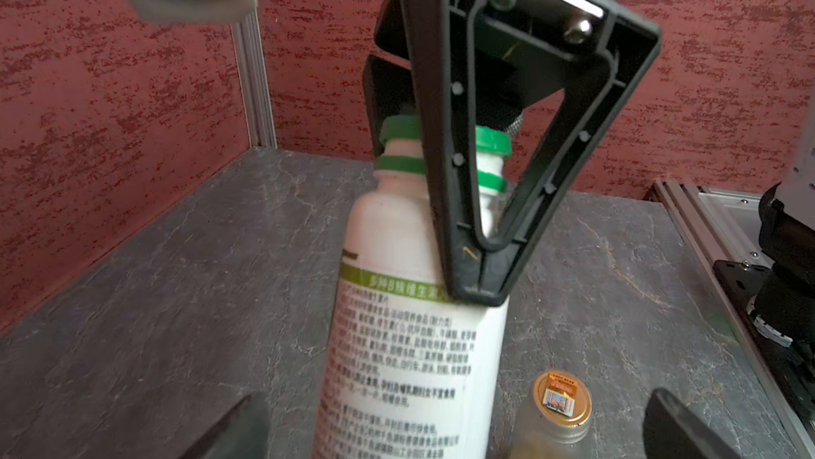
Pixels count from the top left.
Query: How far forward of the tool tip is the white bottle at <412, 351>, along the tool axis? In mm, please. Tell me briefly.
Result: The white bottle at <412, 351>: 10 mm.
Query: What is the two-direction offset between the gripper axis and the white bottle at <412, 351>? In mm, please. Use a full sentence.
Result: Move 9 mm to the left and 9 mm up to align with the white bottle at <412, 351>.
